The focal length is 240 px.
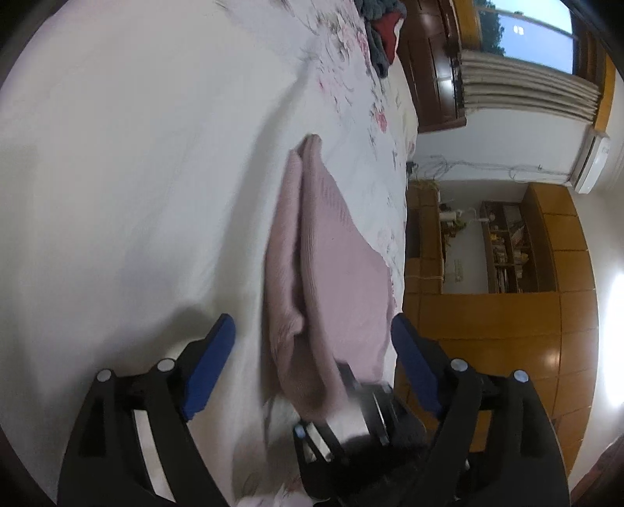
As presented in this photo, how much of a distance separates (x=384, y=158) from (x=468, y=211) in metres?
2.17

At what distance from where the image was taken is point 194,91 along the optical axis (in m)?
0.09

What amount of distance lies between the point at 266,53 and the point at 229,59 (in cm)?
5.8

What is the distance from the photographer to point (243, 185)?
135mm

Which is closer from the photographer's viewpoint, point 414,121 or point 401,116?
point 401,116

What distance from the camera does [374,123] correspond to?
0.58m

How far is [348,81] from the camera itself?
383 mm

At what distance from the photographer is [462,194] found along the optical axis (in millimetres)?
2220

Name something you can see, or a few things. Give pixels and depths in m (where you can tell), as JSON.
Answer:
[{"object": "folded pink knit garment", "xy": [334, 273]}, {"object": "white floral bedspread", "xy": [117, 175], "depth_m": 0.062}]

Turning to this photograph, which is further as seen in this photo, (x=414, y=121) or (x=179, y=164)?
(x=414, y=121)

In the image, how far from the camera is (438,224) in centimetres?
203.5

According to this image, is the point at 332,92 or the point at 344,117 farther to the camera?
the point at 344,117

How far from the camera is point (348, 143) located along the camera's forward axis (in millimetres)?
377

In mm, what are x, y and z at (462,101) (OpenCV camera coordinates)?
(1127, -1173, 1259)

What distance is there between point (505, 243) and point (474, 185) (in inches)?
28.84

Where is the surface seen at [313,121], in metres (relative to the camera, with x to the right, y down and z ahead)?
(0.001, -0.153, 0.242)

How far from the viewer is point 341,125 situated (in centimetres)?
34.2

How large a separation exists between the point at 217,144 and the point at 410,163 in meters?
2.11
